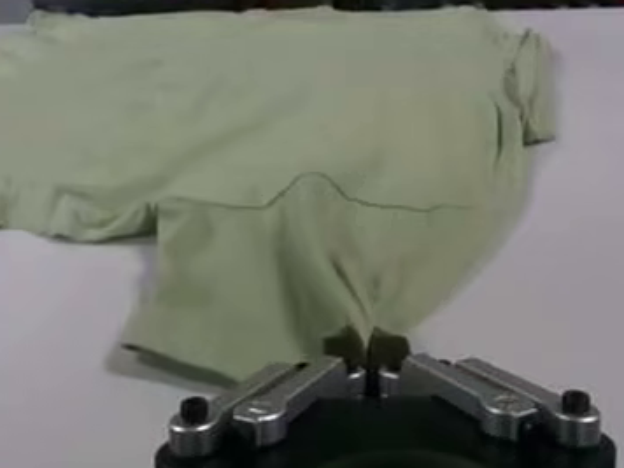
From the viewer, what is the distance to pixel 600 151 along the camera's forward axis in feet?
1.165

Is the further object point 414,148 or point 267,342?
point 414,148

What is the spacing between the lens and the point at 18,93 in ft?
1.666

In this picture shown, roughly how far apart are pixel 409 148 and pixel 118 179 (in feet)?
0.607

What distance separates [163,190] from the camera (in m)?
0.353

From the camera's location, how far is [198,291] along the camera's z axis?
0.263 m

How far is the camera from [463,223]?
30.4cm

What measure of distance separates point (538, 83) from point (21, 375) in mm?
392

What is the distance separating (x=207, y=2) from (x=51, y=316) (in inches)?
57.28

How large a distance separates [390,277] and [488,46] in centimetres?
33.7

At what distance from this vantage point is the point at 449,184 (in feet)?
1.094

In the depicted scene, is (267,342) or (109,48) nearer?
(267,342)

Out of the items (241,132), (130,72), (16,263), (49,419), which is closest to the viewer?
(49,419)

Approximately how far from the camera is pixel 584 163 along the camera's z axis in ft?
1.132

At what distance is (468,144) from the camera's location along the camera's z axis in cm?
36.9

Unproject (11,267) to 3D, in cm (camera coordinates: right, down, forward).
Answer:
(-15.5, 1.7, 30.9)

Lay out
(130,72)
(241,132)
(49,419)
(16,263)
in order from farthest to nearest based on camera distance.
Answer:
1. (130,72)
2. (241,132)
3. (16,263)
4. (49,419)

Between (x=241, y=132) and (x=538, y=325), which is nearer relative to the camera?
(x=538, y=325)

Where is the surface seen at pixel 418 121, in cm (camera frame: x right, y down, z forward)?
(7.5, -7.9, 40.1)

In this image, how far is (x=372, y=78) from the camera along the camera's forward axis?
0.475m

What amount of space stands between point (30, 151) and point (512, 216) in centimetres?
32.4

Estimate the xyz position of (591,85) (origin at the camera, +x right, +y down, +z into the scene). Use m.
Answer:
(0.221, -0.117, 0.440)

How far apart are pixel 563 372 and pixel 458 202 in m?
0.122
